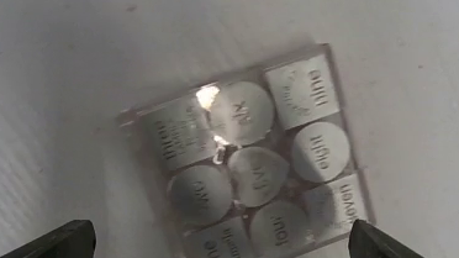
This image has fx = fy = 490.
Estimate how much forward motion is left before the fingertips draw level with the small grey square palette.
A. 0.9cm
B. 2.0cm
B
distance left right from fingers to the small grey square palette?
Right by 0.8cm.
